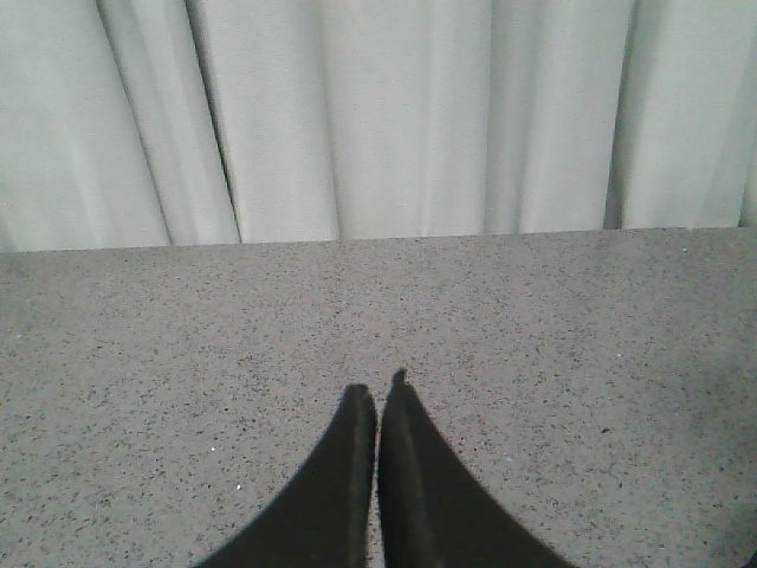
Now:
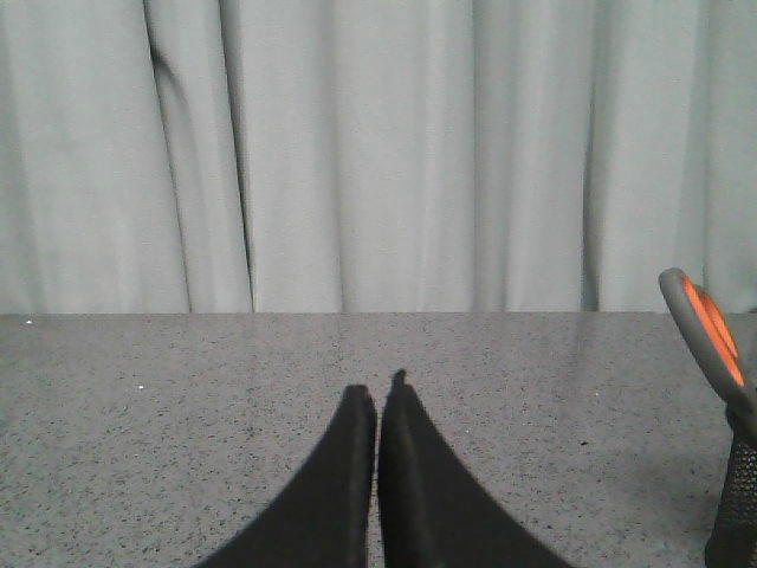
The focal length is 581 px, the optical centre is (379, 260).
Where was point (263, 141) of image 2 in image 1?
[231, 49]
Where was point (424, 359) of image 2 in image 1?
[429, 307]
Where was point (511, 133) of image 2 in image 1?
[539, 25]
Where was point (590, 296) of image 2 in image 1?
[615, 210]
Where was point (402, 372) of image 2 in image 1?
on the gripper
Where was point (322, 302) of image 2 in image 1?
[316, 228]
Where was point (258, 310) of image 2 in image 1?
[245, 240]
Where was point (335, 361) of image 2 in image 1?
[332, 314]
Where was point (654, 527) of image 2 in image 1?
[676, 548]
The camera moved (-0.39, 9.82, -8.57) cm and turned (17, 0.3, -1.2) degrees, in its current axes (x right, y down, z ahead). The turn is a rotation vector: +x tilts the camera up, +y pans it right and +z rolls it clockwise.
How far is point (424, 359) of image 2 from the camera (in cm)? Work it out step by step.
Same point in image 1: (429, 307)
Lens distortion: small
With the camera's turn undone = (429, 307) rotated by (-17, -0.3, 1.2) degrees = (426, 491)
Shift in y = 491 - 359 = 132 px
Pixels from centre = 491 - 260 = 231 px
Depth = (focal length * move down - pixels from centre * move ahead) / shift = (581 * 9.82 - 231 * (-8.57)) / 132 = (5705.42 - (-1979.67)) / 132 = 7685.09 / 132 = 58.2 cm
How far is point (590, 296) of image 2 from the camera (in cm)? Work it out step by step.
Same point in image 1: (615, 210)
Lens distortion: small
With the camera's turn undone = (615, 210) rotated by (-17, -0.3, 1.2) degrees = (615, 389)
Shift in y = 389 - 296 = 93 px
Pixels from centre = 389 - 260 = 129 px
Depth = (focal length * move down - pixels from centre * move ahead) / shift = (581 * 9.82 - 129 * (-8.57)) / 93 = (5705.42 - (-1105.53)) / 93 = 6810.95 / 93 = 73.2 cm
